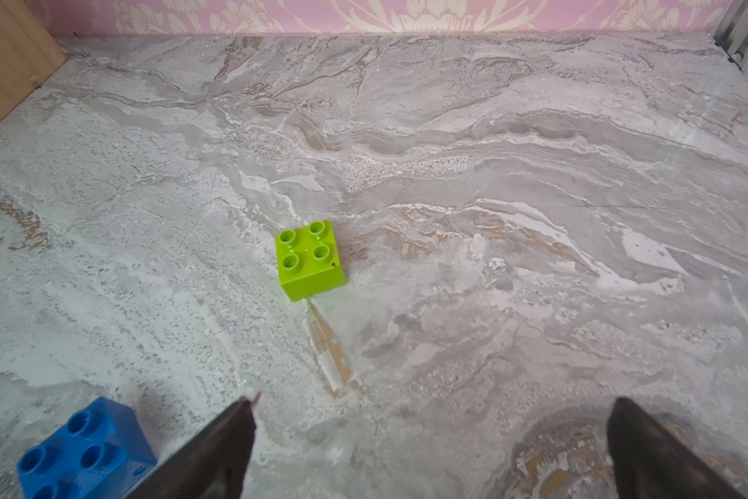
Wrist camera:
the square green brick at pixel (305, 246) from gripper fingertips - 12.9 cm
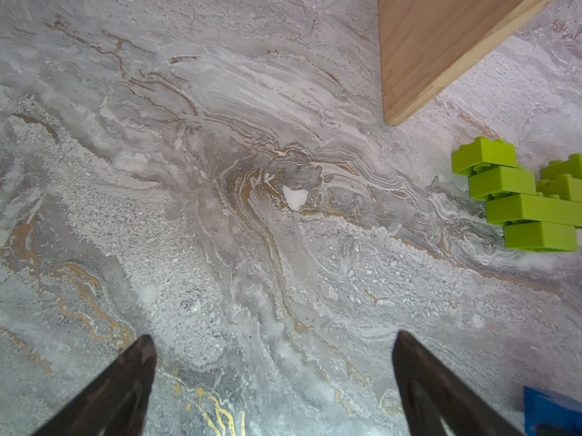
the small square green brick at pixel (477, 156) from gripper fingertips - 22.4 cm
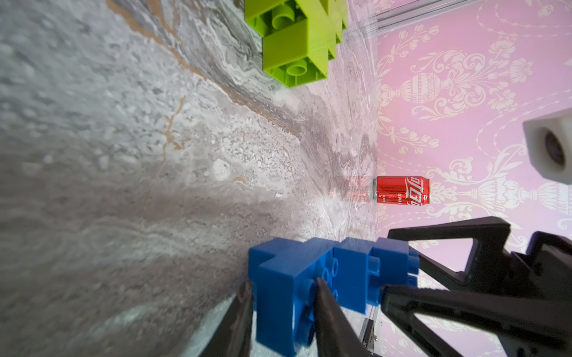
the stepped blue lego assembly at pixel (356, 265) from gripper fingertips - 4.5 cm
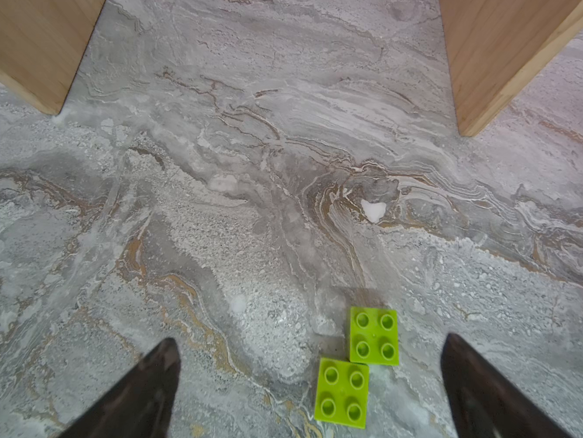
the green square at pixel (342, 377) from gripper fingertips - 11.6 cm
